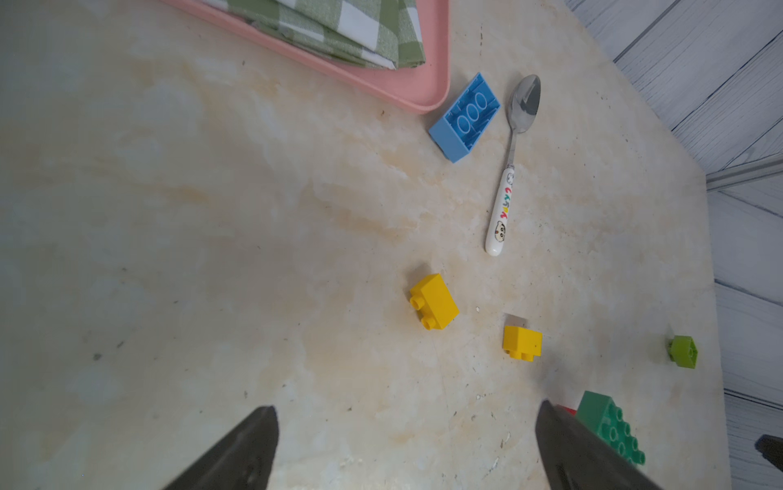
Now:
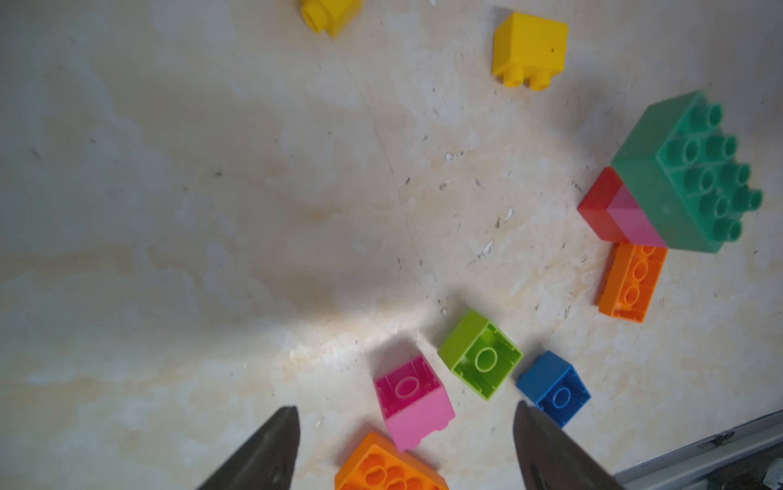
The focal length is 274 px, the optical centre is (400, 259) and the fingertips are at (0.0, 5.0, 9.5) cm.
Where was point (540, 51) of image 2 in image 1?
[530, 346]
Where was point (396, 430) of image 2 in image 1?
out of view
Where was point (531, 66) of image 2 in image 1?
[526, 353]
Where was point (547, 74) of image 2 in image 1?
[531, 356]
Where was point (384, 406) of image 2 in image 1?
out of view
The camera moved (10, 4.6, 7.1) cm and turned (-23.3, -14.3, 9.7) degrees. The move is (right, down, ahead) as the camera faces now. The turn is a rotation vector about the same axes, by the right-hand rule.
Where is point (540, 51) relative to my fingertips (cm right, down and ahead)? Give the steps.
Match in image 1: (530, 346)
Lens distortion: small, but non-square pixels can throw off triangulation
Depth ≈ 12.9 cm
Right of the camera ≈ 6.5 cm
Down from the camera ≈ -9.2 cm
From the fingertips = (right, down, depth) − fingertips = (6.5, -9.2, 12.9) − (0.0, 5.0, 9.5) = (6.5, -14.2, 3.4) cm
Would closing now pinch that exact spot? no
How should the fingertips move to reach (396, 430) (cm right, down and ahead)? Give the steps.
Match in image 1: out of view, so can't triangulate
Depth ≈ 12.8 cm
Right of the camera ≈ -0.2 cm
Down from the camera ≈ 7.4 cm
From the fingertips = (right, down, depth) − fingertips = (-0.2, 7.4, 12.8) − (0.0, 5.0, 9.5) = (-0.2, 2.4, 3.3) cm
Would closing now pinch that exact spot? no
